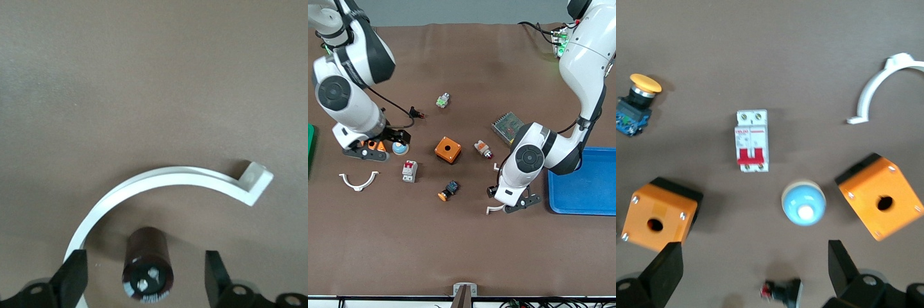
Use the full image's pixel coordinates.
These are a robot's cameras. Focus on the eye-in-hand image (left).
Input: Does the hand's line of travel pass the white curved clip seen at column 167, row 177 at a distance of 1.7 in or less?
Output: No
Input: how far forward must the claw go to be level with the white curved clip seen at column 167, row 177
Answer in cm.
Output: 0.9 cm
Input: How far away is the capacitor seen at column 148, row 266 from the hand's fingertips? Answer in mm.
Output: 20 mm
